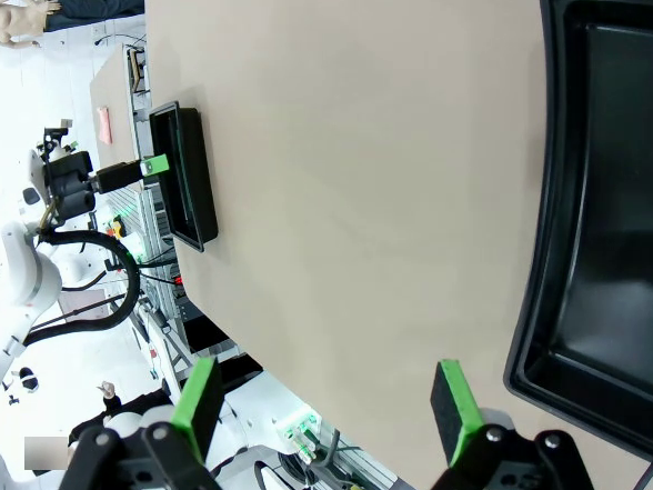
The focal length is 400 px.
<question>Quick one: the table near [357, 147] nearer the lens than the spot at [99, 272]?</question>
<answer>Yep.</answer>
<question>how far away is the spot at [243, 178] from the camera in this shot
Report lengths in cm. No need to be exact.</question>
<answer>Around 40 cm.</answer>
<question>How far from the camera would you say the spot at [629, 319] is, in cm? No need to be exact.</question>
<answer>I'd say 15 cm.</answer>
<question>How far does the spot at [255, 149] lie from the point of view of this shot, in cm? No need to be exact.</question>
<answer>Close to 37 cm.</answer>
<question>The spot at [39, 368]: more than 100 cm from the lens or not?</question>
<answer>Yep.</answer>
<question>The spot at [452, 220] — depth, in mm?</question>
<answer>Estimated at 222 mm.</answer>
